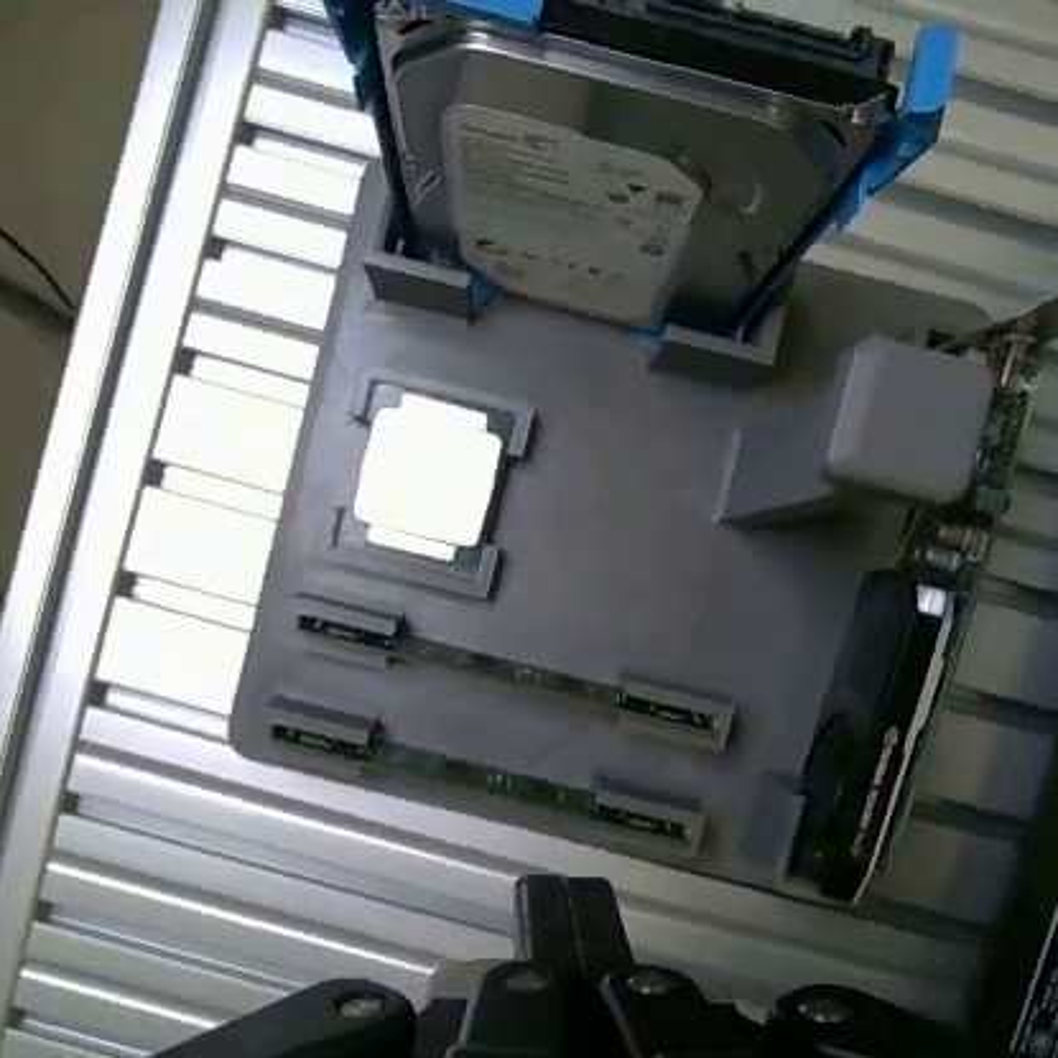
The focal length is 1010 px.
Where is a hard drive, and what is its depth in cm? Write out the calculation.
Pixel: (630, 164)
Edges: (397, 146), (849, 178)
Size in the image = sqrt((849 - 397)^2 + (178 - 146)^2) = 453 px
Actual size: about 10.4 cm
Depth = focal length * actual size / size in the image = 1010 * 10.4 / 453 = 23.2 cm
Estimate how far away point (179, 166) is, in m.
0.349
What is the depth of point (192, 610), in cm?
35.1
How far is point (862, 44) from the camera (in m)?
0.183
